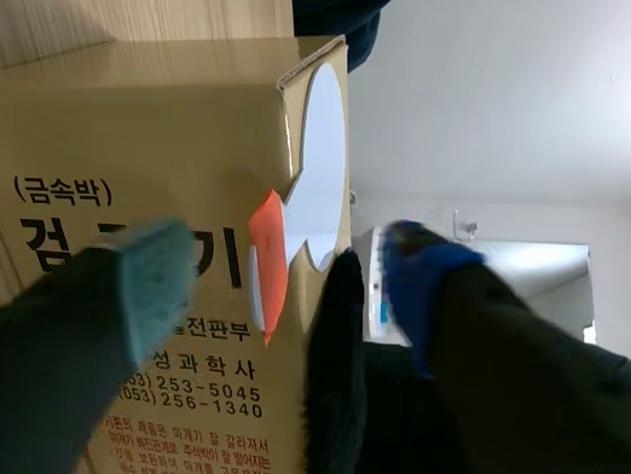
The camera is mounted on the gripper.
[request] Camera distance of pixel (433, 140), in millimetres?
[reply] 1919 millimeters
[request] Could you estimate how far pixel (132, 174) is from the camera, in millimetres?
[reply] 136 millimeters
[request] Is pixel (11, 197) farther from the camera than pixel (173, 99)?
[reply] Yes
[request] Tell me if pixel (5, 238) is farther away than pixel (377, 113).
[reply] No
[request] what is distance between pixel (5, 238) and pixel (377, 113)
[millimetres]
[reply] 1718 millimeters
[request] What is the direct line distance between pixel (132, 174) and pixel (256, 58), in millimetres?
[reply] 55 millimeters
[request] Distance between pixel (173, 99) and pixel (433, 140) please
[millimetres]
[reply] 1904 millimeters
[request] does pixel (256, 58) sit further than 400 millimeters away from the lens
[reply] No
